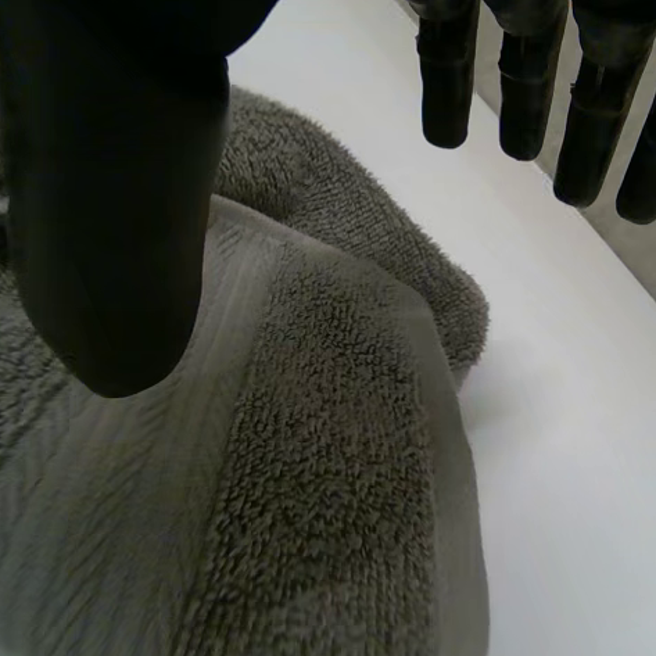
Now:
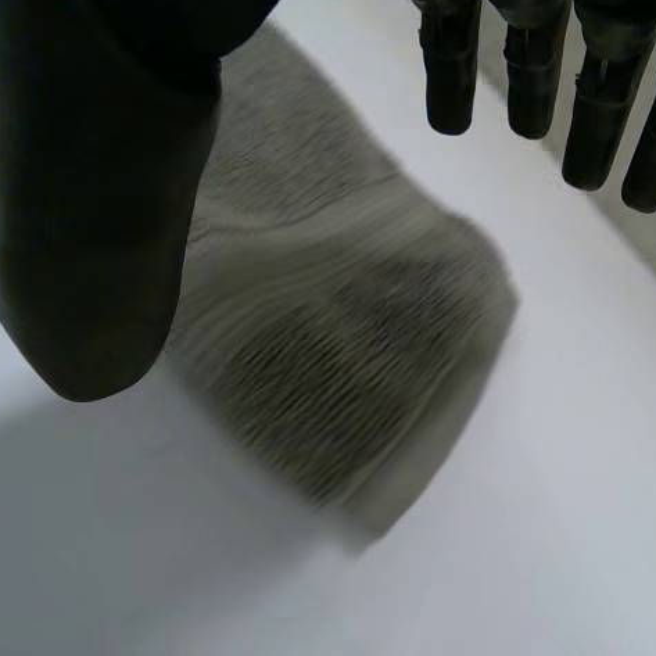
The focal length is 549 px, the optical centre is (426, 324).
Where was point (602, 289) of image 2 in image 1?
out of view
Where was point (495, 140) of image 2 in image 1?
[655, 363]
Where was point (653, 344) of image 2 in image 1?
out of view
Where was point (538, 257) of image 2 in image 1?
out of view
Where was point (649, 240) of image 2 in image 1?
out of view
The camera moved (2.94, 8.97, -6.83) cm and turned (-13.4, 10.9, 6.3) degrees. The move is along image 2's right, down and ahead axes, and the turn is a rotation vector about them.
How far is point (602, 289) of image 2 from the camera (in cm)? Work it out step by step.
In image 1: out of view, so can't triangulate
Depth ≈ 52.3 cm
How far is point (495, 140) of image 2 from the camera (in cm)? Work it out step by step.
In image 1: (655, 363)
Lens distortion: small
Without the rotation = (655, 363) rotated by (13.4, -10.9, -6.3) degrees = (538, 216)
Parallax in y = 216 - 140 = 76 px
Pixels from centre = 216 - 324 = -108 px
Depth = (focal length * move down - pixels from centre * move ahead) / parallax = (549 * 8.97 - (-108) * (-6.83)) / 76 = (4924.53 - 737.64) / 76 = 4186.89 / 76 = 55.1 cm
